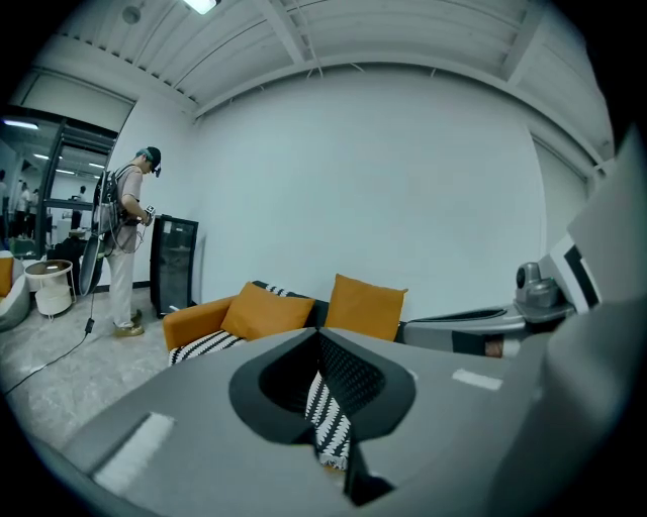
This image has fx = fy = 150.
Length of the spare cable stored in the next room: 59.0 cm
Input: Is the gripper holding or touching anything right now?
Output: No, it doesn't appear to be holding or touching anything.
Input: Measure the pillows at 268,312 to point 255,132, straight line. A rough figure will do.
Output: 1.72 m.
Input: Could you estimate how far point 255,132 is from the camera? A rough figure will do.
Output: 1.25 m.
Input: In this photo, does the pillows at 268,312 lie less than 1.2 m from the point the shot was taken from? Write 1 for yes and 0 for no.
Output: 1
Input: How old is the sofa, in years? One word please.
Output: Unknown
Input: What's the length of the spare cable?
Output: The spare cable is 59.0 cm long.
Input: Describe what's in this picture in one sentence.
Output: A fisheye view of a white-walled room with an orange sofa and pillows, a person in a cap wearing a backpack-like rig next to a dark cabinet, and grey robot or gripper parts in the foreground.
